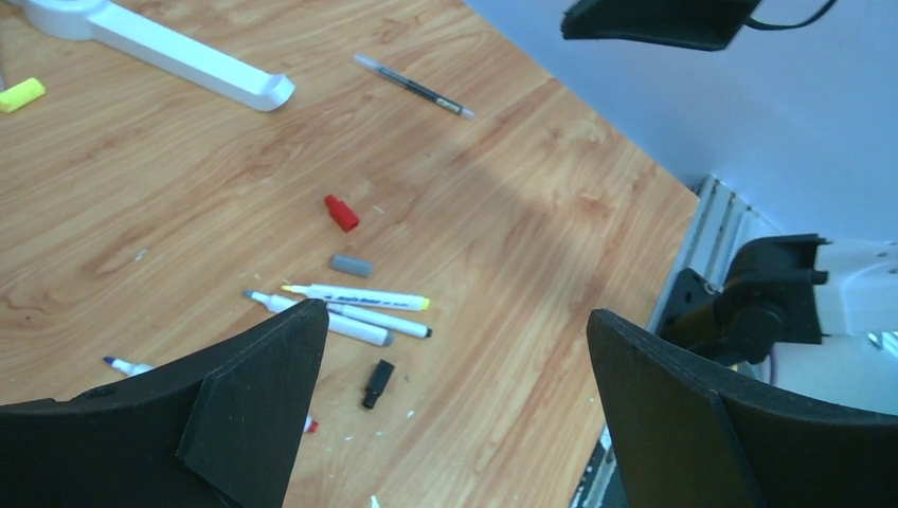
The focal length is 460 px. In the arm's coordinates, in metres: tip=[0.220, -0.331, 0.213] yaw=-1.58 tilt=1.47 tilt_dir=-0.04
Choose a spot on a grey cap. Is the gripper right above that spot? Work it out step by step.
Grey cap: at (351, 265)
Spot straight below the gripper: (351, 441)
Offset right in the picture ≈ -0.021 m
Offset up in the picture ≈ 0.128 m
Picture right, in the arm's axes = (cos(yaw), sin(yaw)) = (cos(-1.58), sin(-1.58)) = (-0.009, -1.000)
Picture up, in the arm's axes = (-sin(yaw), cos(yaw)) = (1.000, -0.009)
Move = offset right × picture right + offset up × picture up = -0.021 × (-0.009, -1.000) + 0.128 × (1.000, -0.009) = (0.128, 0.020) m
Goal = tip + move = (0.220, -0.331) + (0.128, 0.020) = (0.348, -0.311) m
Length of the move = √(0.128² + 0.020²) = 0.130 m
Lined up (within 0.02 m)? 0.130 ≥ 0.02, so no
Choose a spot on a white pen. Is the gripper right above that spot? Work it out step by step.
White pen: at (391, 298)
Spot straight below the gripper: (351, 441)
Offset right in the picture ≈ 0.013 m
Offset up in the picture ≈ 0.105 m
Picture right, in the arm's axes = (cos(yaw), sin(yaw)) = (cos(-1.58), sin(-1.58)) = (-0.009, -1.000)
Picture up, in the arm's axes = (-sin(yaw), cos(yaw)) = (1.000, -0.009)
Move = offset right × picture right + offset up × picture up = 0.013 × (-0.009, -1.000) + 0.105 × (1.000, -0.009) = (0.105, -0.014) m
Goal = tip + move = (0.220, -0.331) + (0.105, -0.014) = (0.325, -0.345) m
Length of the move = √(0.105² + (-0.014)²) = 0.106 m
Lined up (within 0.02 m)? 0.106 ≥ 0.02, so no
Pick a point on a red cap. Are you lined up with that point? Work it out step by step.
Red cap: at (344, 216)
Spot straight below the gripper: (351, 441)
Offset right in the picture ≈ -0.035 m
Offset up in the picture ≈ 0.170 m
Picture right, in the arm's axes = (cos(yaw), sin(yaw)) = (cos(-1.58), sin(-1.58)) = (-0.009, -1.000)
Picture up, in the arm's axes = (-sin(yaw), cos(yaw)) = (1.000, -0.009)
Move = offset right × picture right + offset up × picture up = -0.035 × (-0.009, -1.000) + 0.170 × (1.000, -0.009) = (0.170, 0.033) m
Goal = tip + move = (0.220, -0.331) + (0.170, 0.033) = (0.390, -0.298) m
Length of the move = √(0.170² + 0.033²) = 0.173 m
Lined up (within 0.02 m)? 0.173 ≥ 0.02, so no
